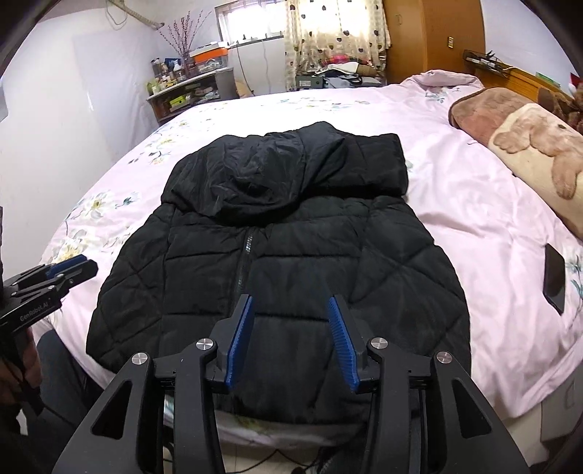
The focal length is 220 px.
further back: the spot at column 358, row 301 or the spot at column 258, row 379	The spot at column 358, row 301.
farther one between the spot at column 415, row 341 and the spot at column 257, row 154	The spot at column 257, row 154.
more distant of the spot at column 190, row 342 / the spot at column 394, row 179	The spot at column 394, row 179.
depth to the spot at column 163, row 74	139.0cm.
